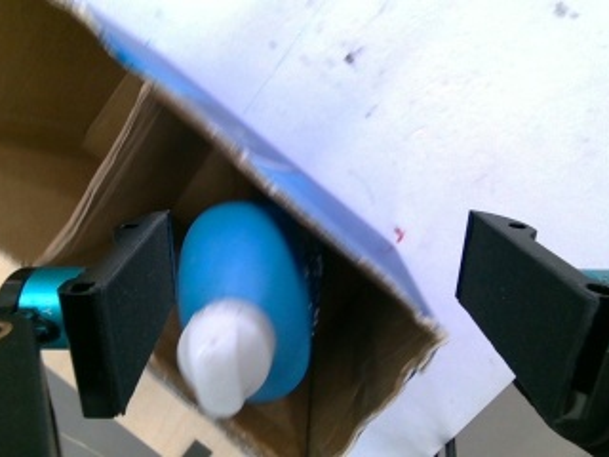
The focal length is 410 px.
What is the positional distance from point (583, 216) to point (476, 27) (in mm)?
158

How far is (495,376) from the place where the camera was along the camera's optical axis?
0.340m

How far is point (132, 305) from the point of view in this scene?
0.077 metres

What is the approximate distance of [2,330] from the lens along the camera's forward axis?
6.0cm

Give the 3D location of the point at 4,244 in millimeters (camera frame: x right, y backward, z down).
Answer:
(-131, -173, 7)

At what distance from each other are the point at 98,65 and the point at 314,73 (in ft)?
0.507

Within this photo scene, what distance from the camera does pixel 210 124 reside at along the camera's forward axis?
0.525 feet

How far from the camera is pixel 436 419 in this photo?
350 mm

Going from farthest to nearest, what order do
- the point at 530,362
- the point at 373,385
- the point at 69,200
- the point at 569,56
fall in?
1. the point at 569,56
2. the point at 69,200
3. the point at 373,385
4. the point at 530,362

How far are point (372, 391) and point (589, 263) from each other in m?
0.230

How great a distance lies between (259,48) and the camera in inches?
12.15

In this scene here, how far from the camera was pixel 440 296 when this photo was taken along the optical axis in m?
0.332

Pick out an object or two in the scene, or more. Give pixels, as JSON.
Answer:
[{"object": "bottle", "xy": [246, 294]}]

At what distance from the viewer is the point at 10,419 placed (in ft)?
0.150

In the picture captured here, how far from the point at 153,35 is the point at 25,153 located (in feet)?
0.438

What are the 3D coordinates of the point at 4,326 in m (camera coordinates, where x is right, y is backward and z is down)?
(-0.046, -0.061, 0.015)

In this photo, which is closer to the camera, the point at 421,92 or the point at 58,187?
the point at 58,187

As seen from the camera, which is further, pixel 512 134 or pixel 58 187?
pixel 512 134
